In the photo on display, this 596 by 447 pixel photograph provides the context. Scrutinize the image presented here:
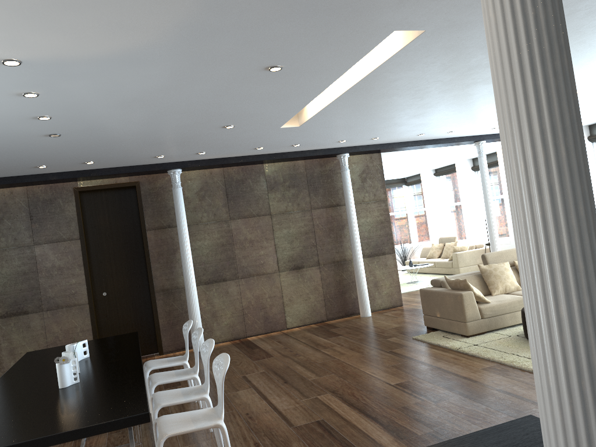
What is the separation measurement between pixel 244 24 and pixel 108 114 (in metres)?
2.18

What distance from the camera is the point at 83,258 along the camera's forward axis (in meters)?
7.96

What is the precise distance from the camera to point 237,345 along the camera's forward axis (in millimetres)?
8181

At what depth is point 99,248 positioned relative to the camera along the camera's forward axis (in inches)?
325

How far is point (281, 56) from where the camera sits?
4001 millimetres

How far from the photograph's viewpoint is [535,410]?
401 cm

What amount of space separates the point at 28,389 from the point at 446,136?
7836 millimetres

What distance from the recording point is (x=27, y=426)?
301 centimetres

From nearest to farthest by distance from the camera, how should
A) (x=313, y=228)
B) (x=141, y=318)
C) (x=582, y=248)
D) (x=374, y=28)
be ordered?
(x=582, y=248) → (x=374, y=28) → (x=141, y=318) → (x=313, y=228)

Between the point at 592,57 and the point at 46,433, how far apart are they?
19.2 ft

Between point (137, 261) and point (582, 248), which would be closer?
point (582, 248)

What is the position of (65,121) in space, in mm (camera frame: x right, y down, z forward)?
(-2233, -975, 4956)

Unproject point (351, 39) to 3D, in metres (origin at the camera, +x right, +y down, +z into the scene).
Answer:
(0.40, -1.37, 3.85)

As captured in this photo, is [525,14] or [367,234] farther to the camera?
[367,234]

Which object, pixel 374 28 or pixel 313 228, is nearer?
pixel 374 28

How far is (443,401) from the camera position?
449 centimetres

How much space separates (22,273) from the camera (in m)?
7.68

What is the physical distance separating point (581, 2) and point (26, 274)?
765 centimetres

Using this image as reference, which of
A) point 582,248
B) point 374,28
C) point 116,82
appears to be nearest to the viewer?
point 582,248

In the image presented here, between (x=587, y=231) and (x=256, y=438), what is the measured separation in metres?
3.76

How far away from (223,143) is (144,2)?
14.1ft

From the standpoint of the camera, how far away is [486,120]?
327 inches

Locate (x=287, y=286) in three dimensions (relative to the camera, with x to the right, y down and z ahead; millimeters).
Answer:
(-187, 1086, 8956)
